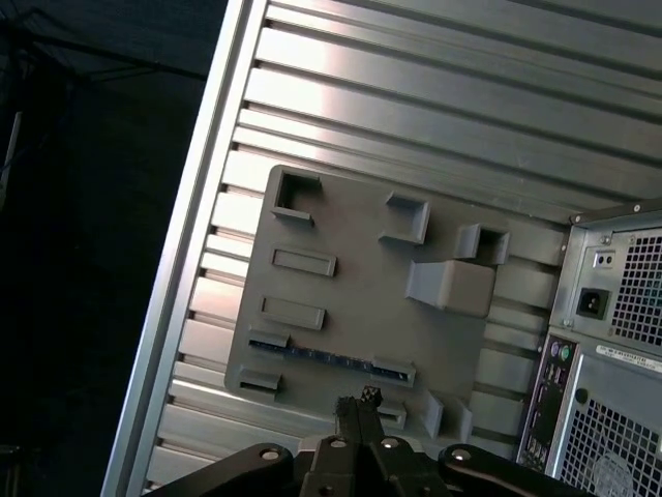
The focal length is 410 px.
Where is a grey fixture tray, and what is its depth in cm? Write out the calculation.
Position in the image: (359, 297)
Edges: (248, 277), (483, 329)
Apparent size = √((483 − 248)² + (329 − 277)²) = 241 px
True size ≈ 21.5 cm
Depth = focal length × true size ÷ apparent size = 410 × 21.5 ÷ 241 = 36.6 cm
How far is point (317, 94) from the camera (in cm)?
37.8
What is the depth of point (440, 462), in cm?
11.4
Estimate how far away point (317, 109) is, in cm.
37.7
